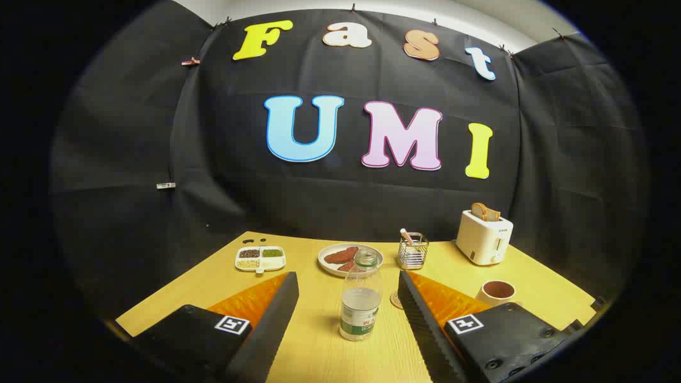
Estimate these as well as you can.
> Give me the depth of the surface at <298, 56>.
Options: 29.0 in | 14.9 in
29.0 in
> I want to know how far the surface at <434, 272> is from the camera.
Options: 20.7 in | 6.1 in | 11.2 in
20.7 in
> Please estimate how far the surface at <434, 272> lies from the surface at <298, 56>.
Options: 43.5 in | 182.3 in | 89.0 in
43.5 in
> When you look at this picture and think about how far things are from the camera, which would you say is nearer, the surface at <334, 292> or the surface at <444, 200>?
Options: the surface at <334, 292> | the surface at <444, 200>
the surface at <334, 292>
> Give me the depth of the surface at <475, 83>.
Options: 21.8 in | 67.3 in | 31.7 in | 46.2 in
31.7 in
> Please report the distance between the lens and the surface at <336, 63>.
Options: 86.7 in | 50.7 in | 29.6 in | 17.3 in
29.6 in
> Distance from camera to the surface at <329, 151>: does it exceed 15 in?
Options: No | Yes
Yes
